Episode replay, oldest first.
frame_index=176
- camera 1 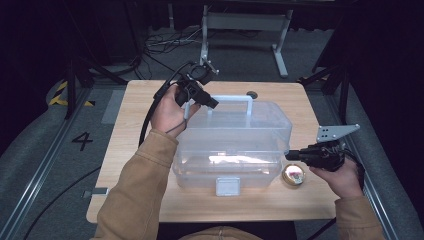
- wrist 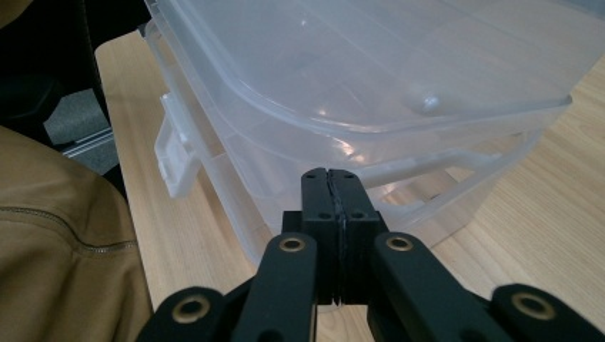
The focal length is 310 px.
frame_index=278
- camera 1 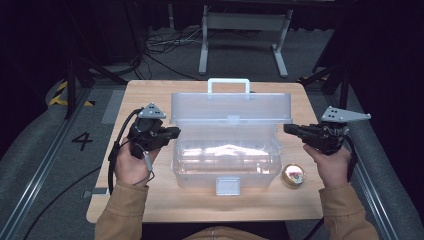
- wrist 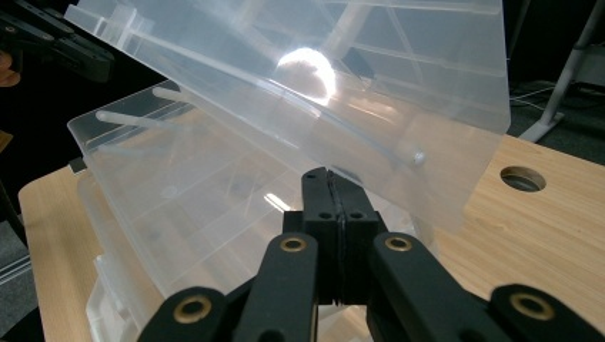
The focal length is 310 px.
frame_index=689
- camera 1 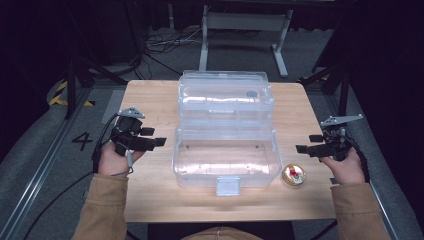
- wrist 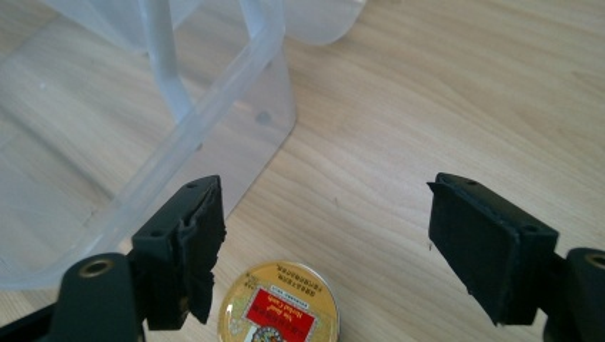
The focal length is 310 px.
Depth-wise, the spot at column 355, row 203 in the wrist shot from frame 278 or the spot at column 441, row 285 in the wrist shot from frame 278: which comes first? the spot at column 441, row 285 in the wrist shot from frame 278
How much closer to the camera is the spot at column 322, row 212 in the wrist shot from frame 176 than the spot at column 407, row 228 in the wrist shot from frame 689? 12.9 centimeters
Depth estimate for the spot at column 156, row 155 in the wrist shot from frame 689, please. 13.3 centimeters
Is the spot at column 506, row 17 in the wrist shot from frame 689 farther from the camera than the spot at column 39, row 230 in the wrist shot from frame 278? no
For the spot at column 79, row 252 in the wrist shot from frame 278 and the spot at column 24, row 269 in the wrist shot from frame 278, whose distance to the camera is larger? the spot at column 24, row 269 in the wrist shot from frame 278
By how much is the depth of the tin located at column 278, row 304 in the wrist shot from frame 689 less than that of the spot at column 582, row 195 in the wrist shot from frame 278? 18.4 centimeters
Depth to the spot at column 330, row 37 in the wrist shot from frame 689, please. 28.5 centimeters
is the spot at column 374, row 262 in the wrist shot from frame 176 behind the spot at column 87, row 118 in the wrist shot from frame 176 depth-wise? no
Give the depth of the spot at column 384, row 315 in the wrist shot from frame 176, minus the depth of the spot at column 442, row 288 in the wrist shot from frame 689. -12.5 centimeters
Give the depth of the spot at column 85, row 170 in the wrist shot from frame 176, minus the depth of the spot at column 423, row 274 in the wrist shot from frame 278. 30.6 centimeters
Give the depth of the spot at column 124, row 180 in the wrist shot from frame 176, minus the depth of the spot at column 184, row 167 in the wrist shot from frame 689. 16.9 centimeters
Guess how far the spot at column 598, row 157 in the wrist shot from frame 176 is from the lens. 27.2 centimeters
